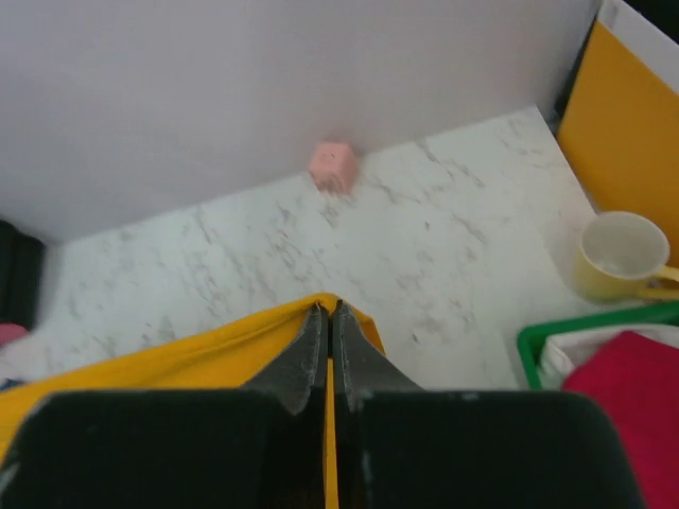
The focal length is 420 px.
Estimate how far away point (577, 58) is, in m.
0.597
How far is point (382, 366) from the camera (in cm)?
9.0
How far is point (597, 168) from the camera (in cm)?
57.5
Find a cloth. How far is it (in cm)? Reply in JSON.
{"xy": [630, 376], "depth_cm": 42.6}
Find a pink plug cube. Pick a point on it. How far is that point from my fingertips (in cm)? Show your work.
Where the fingertips would meet: pixel (332, 313), depth ≈ 14.9 cm
Pink plug cube: pixel (333, 167), depth ≈ 68.4 cm
Forward = object depth - fingertip depth = 68.4 - 14.9 = 53.5 cm
Right of the fingertips ≈ -0.5 cm
Down from the fingertips ≈ -16.7 cm
Total distance = sqrt(forward^2 + right^2 + down^2) = sqrt(53.5^2 + (-0.5)^2 + (-16.7)^2) = 56.0 cm
